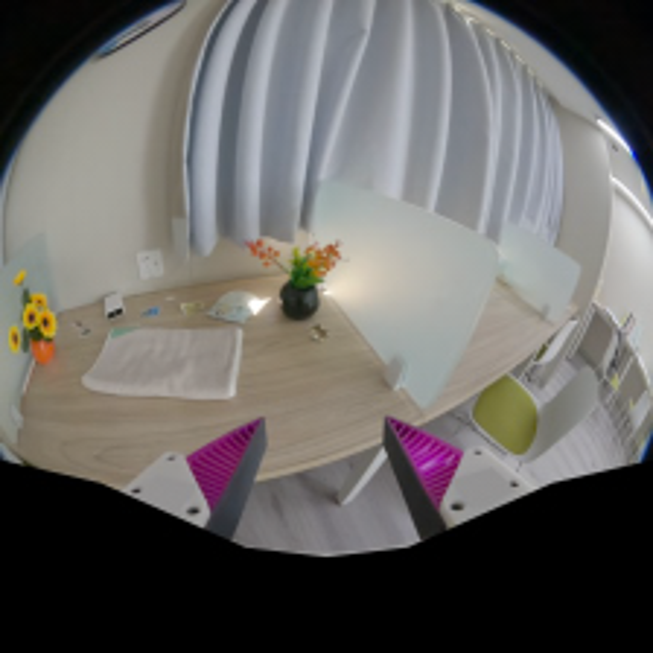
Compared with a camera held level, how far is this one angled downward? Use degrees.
Approximately 36 deg.
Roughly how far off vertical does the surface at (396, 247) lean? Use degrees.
Approximately 3 deg.
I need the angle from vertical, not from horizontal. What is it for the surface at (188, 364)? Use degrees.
Approximately 86 deg.
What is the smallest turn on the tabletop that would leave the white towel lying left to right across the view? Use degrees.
Approximately 11 deg.
